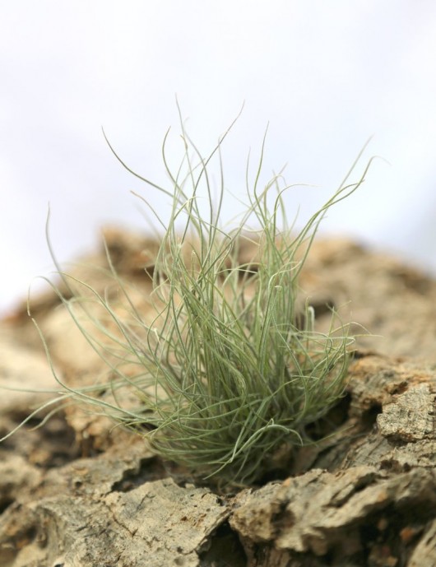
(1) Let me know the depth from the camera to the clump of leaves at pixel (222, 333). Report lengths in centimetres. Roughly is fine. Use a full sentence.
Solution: The distance between the lens and the clump of leaves at pixel (222, 333) is 21 centimetres.
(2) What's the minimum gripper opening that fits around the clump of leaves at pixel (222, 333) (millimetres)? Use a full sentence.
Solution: The width across the clump of leaves at pixel (222, 333) works out to 90 millimetres.
